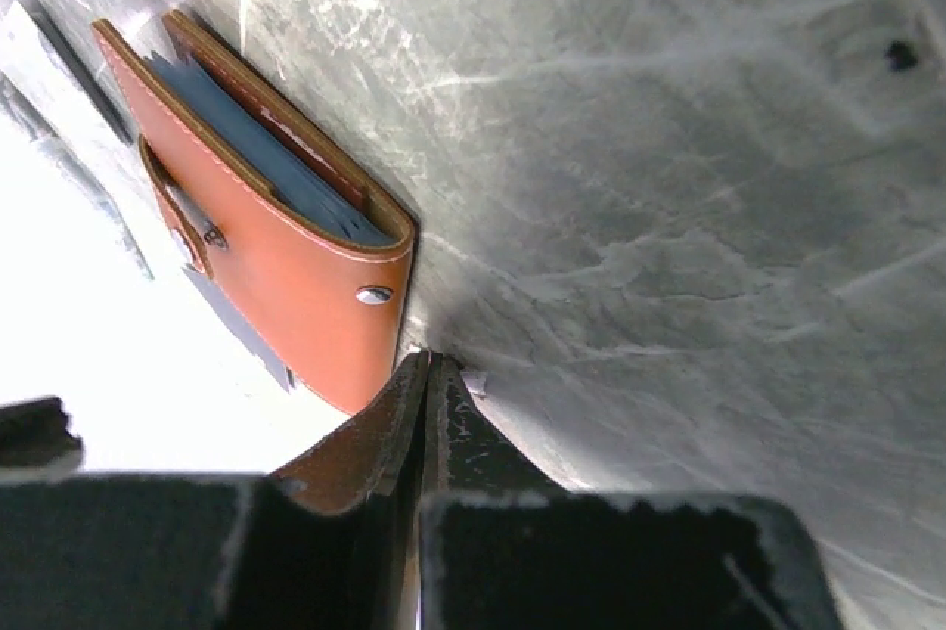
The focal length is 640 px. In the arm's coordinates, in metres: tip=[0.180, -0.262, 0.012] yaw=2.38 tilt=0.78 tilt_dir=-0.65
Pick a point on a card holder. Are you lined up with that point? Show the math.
Card holder: at (315, 286)
Spot straight below the gripper: (440, 359)
Gap right in the picture ≈ -0.020 m
Gap up in the picture ≈ 0.025 m
Picture right, in the arm's axes = (cos(yaw), sin(yaw)) = (cos(2.38), sin(2.38)) = (-0.724, 0.690)
Picture up, in the arm's axes = (-sin(yaw), cos(yaw)) = (-0.690, -0.724)
Move = gap right × picture right + gap up × picture up = -0.020 × (-0.724, 0.690) + 0.025 × (-0.690, -0.724) = (-0.003, -0.032) m
Goal = tip + move = (0.180, -0.262) + (-0.003, -0.032) = (0.177, -0.294) m
Distance to move = √((-0.003)² + (-0.032)²) = 0.032 m
Lined up (within 0.02 m)? 0.032 ≥ 0.02, so no
